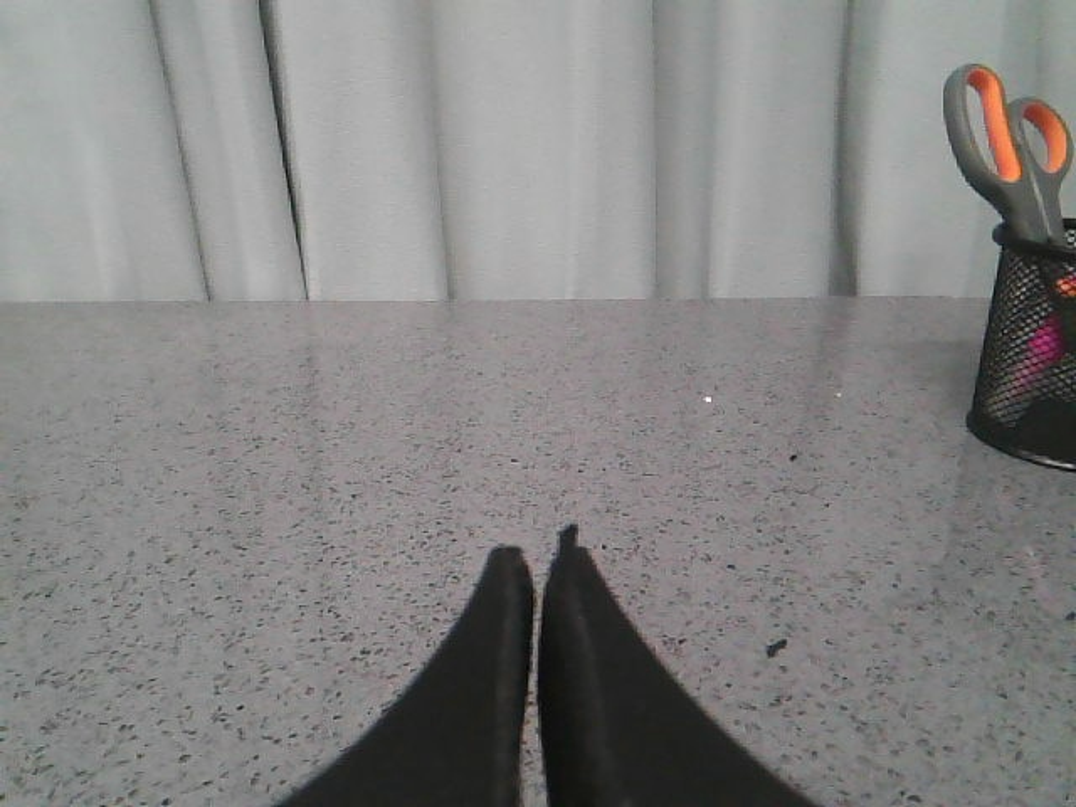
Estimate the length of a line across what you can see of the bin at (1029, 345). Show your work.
Actual size ≈ 9.6 cm
Edges: (1021, 239), (1021, 458)
Size in pixels = 458 − 239 = 219 px
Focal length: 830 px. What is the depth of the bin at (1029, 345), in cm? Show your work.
Depth = focal length × actual size ÷ size in pixels = 830 × 9.6 ÷ 219 = 36.4 cm
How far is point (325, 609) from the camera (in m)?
0.271
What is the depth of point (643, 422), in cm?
41.1
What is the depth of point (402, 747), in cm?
6.7
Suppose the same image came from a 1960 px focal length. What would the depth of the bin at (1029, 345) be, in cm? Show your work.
Depth = focal length × actual size ÷ size in pixels = 1960 × 9.6 ÷ 219 = 85.9 cm
